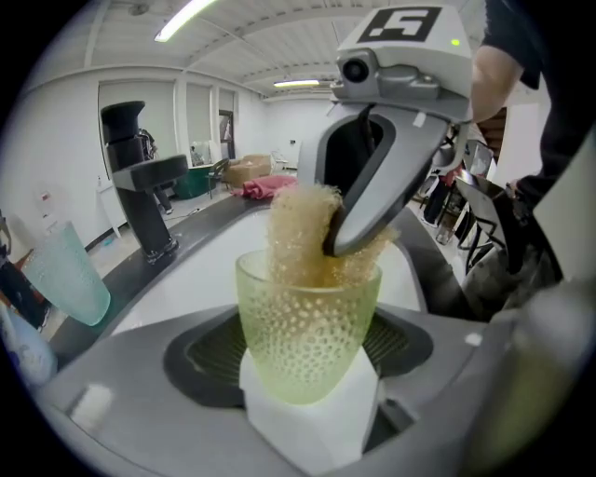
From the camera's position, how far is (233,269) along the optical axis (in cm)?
17.9

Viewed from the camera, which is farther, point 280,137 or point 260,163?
point 280,137

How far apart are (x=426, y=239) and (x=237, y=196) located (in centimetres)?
46.3

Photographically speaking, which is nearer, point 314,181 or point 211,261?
point 314,181

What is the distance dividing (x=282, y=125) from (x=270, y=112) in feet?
2.289

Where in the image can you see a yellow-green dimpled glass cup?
(307, 326)

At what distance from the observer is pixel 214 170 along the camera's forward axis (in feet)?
7.647

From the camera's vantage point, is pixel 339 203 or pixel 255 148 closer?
pixel 339 203

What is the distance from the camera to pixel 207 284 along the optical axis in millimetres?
152

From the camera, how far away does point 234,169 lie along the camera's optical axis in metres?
2.594

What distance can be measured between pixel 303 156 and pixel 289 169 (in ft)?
18.005

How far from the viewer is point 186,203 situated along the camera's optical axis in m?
2.154

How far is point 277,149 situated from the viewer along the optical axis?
4.662 m

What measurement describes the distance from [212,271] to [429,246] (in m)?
0.382

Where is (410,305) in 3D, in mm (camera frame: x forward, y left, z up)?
(132, -128, -81)

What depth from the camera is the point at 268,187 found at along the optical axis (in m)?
0.338

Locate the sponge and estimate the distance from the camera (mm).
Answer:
[300,233], 67 mm

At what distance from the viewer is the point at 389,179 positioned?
6.1 centimetres

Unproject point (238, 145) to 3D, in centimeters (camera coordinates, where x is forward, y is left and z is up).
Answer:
(369.7, 195.2, 282.0)
